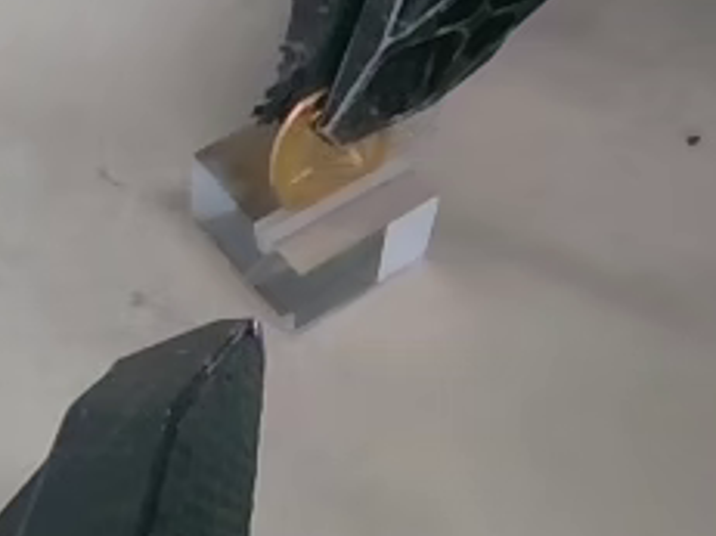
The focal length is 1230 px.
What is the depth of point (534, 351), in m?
0.193
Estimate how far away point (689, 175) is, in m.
0.220
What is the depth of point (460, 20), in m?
0.177
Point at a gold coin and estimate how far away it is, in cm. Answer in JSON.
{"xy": [308, 162], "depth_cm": 19.2}
